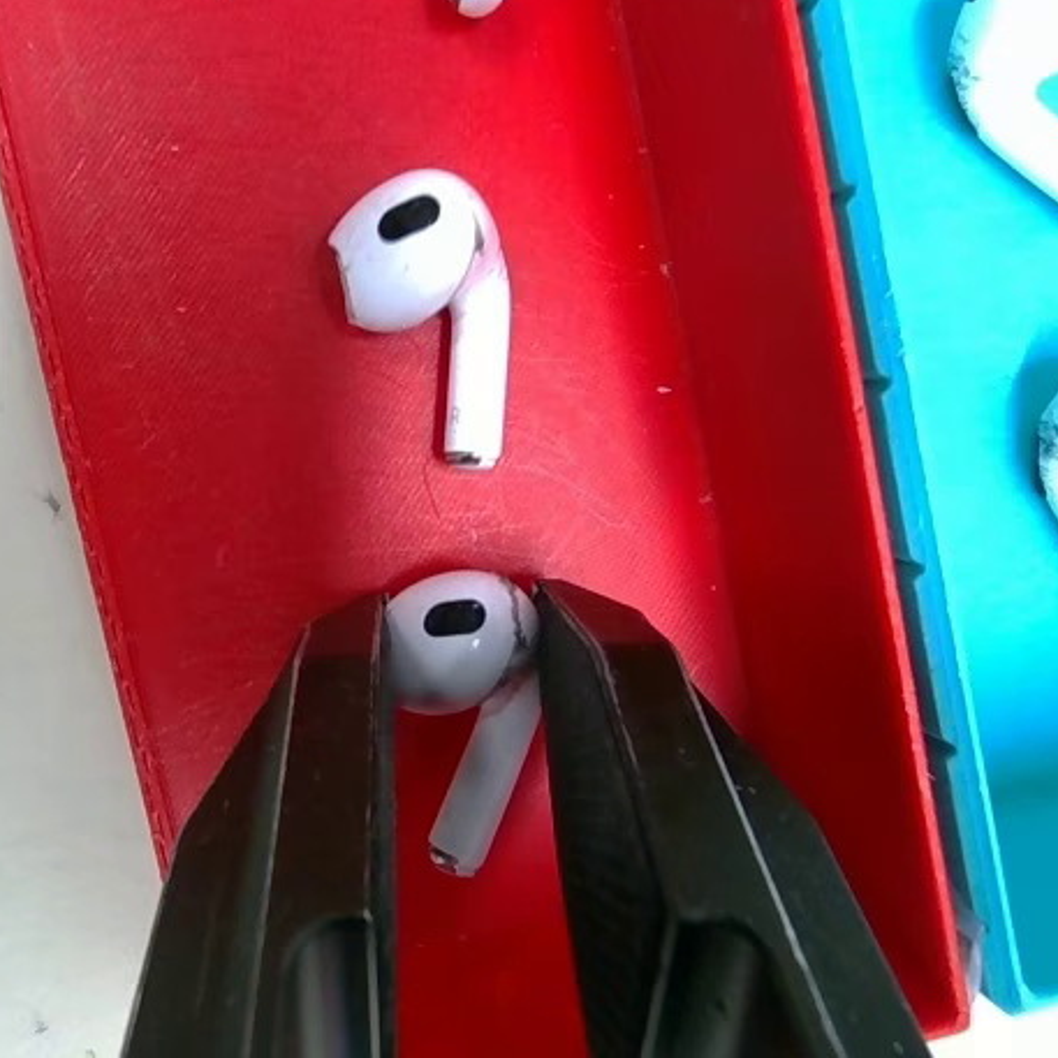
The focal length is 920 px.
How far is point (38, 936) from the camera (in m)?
0.110
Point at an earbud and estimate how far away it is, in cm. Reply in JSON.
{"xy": [1045, 15], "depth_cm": 10.6}
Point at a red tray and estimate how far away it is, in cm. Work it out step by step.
Location: (195, 107)
Opposite edges: (85, 551), (864, 417)
Apparent size = √((864 − 85)² + (551 − 417)²) = 790 px
Physical size ≈ 8.4 cm
Distance from the camera = focal length × physical size ÷ apparent size = 920 × 8.4 ÷ 790 = 9.8 cm
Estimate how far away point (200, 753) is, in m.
0.108
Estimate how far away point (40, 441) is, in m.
0.106
